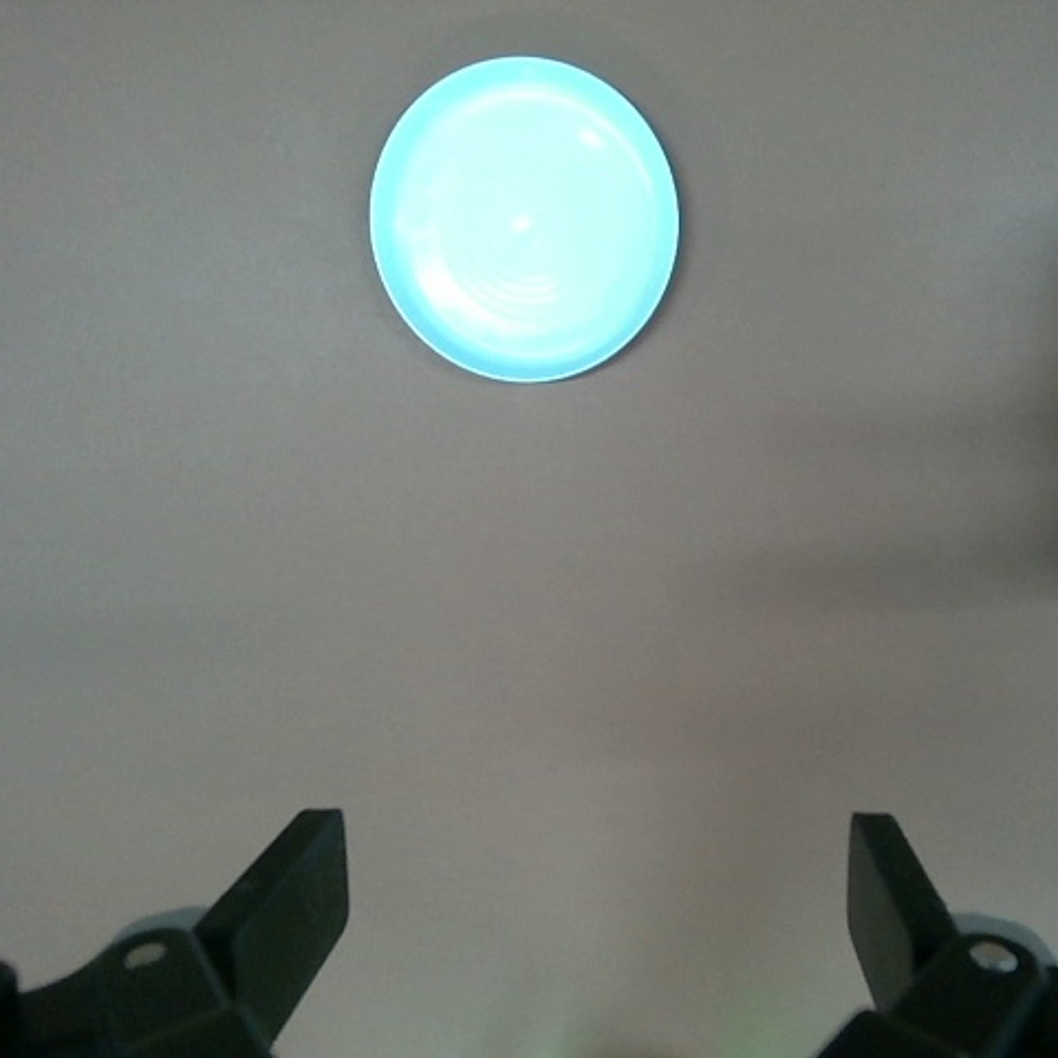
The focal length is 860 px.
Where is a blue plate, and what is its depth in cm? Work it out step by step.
Position in the image: (523, 197)
Opposite edges: (524, 58), (524, 380)
Size in the image = 380 − 58 = 322 px
Real size ≈ 18.5 cm
Distance from the camera = focal length × real size ÷ size in the image = 860 × 18.5 ÷ 322 = 49.4 cm
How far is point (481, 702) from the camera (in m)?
0.593
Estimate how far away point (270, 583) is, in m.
0.577
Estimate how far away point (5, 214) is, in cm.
52.8
